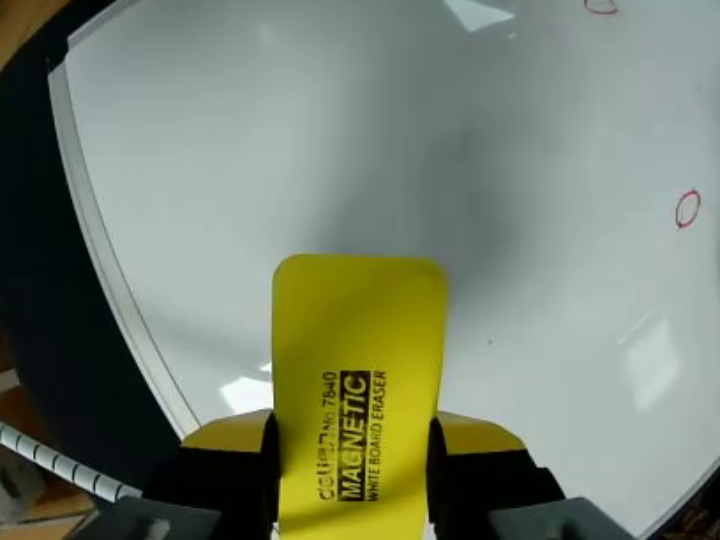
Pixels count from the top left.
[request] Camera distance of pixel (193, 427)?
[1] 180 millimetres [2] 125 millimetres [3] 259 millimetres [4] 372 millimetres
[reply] [1] 180 millimetres
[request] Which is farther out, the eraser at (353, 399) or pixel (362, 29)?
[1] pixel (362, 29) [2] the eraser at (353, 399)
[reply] [1] pixel (362, 29)
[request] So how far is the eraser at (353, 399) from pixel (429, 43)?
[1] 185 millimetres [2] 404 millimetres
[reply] [1] 185 millimetres
